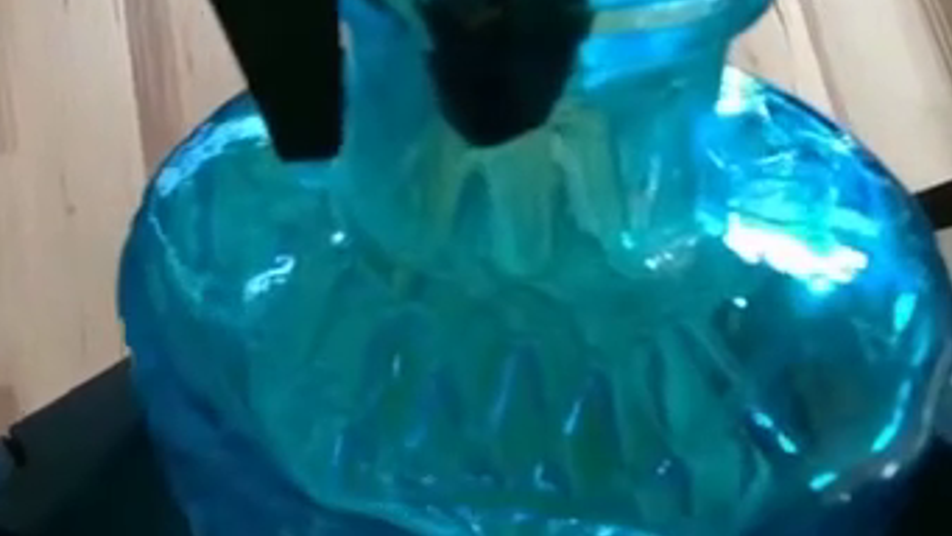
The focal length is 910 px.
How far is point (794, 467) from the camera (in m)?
0.061
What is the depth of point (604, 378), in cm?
6.2
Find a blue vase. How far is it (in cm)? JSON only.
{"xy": [545, 367], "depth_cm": 6.2}
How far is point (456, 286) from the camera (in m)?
0.064
